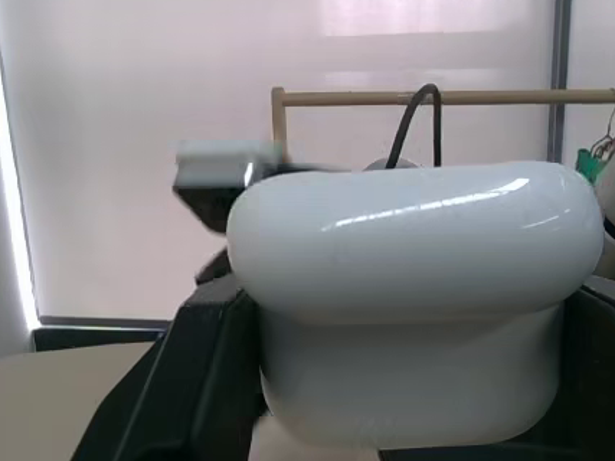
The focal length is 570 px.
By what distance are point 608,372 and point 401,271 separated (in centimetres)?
3.2

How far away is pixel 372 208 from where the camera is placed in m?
0.076

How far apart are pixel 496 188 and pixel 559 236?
0.011 meters

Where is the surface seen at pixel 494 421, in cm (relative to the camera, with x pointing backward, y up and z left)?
(-8.9, -3.1, -3.1)

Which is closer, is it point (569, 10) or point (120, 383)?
point (120, 383)

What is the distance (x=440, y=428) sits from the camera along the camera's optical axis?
0.298 ft

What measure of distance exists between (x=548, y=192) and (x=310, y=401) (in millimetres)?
49

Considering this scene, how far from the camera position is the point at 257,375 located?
92 mm

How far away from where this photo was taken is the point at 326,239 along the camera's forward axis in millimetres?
75

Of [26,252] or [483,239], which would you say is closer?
[483,239]

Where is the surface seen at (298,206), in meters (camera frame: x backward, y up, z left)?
(-0.079, 0.003, 0.001)

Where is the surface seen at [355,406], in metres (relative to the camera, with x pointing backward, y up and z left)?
(-0.091, -0.029, -0.008)

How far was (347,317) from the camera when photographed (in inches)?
3.10

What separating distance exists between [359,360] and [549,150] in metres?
1.051

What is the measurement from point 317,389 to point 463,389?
23 millimetres

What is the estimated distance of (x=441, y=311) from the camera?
7.7 centimetres

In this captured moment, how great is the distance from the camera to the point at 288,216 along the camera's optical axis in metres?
0.078

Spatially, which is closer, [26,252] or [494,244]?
[494,244]

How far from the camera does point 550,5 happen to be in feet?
3.414

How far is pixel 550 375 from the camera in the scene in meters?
0.088
